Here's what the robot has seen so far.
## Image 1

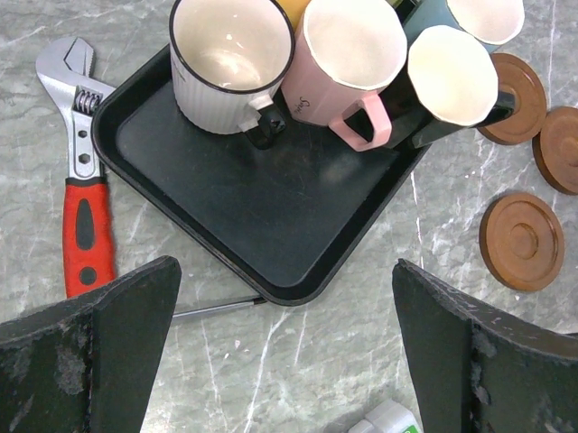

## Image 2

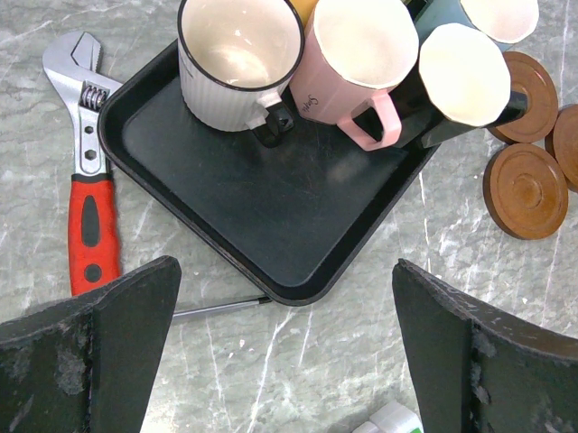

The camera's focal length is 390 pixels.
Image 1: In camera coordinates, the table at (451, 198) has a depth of 41.8 centimetres.
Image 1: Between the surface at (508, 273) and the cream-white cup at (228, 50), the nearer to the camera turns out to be the cream-white cup at (228, 50).
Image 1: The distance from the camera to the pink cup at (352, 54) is 29.9 centimetres.
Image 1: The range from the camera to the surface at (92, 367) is 8.9 centimetres.
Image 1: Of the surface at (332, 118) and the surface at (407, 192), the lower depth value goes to the surface at (332, 118).
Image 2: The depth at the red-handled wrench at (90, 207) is 30.9 centimetres.
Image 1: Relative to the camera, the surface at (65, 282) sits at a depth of 30.7 centimetres.
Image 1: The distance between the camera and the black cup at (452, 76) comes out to 30.5 centimetres.
